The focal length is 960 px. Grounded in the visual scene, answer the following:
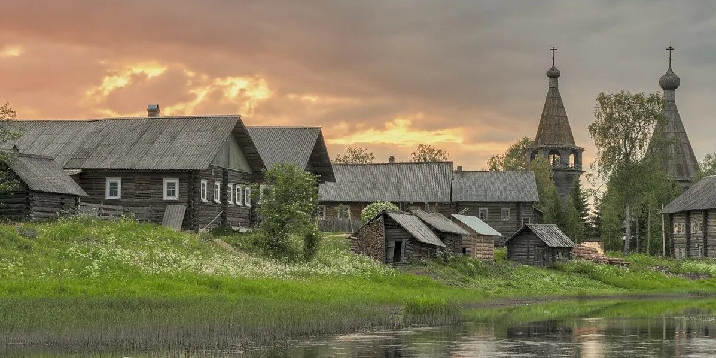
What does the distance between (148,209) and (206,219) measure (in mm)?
3159

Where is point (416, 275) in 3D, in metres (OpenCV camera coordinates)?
(2.96, 4.90, 48.63)

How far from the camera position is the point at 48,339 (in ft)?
73.1

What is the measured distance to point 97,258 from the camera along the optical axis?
38922 mm

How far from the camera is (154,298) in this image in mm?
30443

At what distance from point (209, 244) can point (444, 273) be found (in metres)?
12.6

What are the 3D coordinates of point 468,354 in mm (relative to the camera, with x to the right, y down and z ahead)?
(2580, 4112, 22216)

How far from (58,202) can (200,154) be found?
7588mm

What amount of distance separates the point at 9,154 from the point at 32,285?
673 inches

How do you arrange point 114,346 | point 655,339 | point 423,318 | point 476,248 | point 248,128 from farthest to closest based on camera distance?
point 248,128, point 476,248, point 423,318, point 655,339, point 114,346

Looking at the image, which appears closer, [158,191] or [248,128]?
[158,191]

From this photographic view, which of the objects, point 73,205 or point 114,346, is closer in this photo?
point 114,346

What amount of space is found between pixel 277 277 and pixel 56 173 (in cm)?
1711

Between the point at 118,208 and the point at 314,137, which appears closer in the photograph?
the point at 118,208

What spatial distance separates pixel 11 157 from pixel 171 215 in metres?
8.53

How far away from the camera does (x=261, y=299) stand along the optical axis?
32505 millimetres

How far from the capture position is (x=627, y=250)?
71.4m

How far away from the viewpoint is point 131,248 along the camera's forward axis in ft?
137

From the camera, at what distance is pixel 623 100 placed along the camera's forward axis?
240ft

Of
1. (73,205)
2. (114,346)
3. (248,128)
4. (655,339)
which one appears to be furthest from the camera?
(248,128)

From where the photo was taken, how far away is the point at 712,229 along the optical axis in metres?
70.3

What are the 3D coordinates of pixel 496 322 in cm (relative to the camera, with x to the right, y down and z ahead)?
(486, 504, 3324)

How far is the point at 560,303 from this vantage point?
1804 inches
